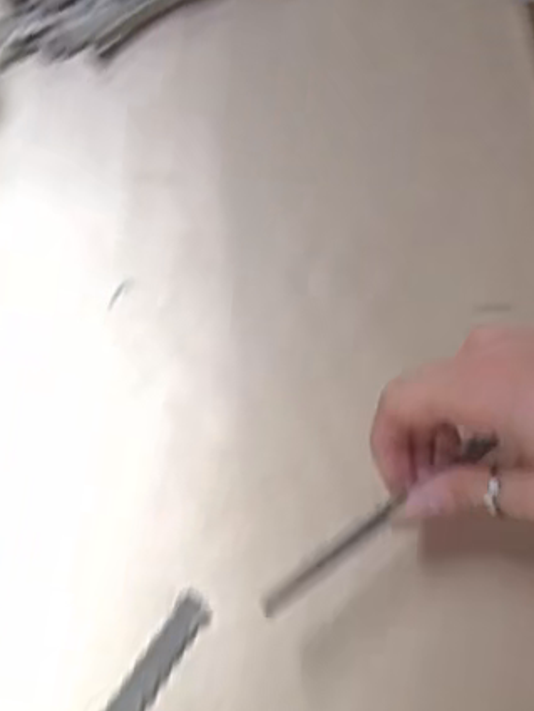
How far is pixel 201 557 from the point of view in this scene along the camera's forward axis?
0.425m

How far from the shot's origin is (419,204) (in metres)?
0.522

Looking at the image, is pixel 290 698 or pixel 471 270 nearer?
pixel 290 698

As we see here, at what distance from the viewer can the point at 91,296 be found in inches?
19.39

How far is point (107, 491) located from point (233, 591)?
0.231 feet

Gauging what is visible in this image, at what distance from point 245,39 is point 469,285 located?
19.8cm

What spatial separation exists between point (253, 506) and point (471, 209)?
0.192 m

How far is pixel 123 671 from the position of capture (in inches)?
15.93

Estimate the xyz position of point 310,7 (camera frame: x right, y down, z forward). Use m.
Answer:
(0.025, -0.200, 0.589)

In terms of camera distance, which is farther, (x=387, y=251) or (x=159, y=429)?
(x=387, y=251)

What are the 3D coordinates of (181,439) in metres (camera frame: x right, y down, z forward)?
(-0.038, 0.037, 0.448)

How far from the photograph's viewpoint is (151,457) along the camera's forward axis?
0.444 metres

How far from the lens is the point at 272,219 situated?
51.3cm

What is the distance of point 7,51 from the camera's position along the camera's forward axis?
1.885 ft

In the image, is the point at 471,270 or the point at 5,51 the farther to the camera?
the point at 5,51

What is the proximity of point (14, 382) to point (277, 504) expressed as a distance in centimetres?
13.8

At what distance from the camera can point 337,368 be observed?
47.1cm

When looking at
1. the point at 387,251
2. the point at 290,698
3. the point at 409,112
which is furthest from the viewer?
the point at 409,112

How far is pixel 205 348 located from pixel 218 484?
67 mm

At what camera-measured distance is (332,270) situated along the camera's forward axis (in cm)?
49.8

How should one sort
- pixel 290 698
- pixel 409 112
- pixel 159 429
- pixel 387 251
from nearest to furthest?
pixel 290 698, pixel 159 429, pixel 387 251, pixel 409 112

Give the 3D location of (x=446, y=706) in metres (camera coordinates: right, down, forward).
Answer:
(0.071, 0.139, 0.403)

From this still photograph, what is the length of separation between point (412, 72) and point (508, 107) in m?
0.056
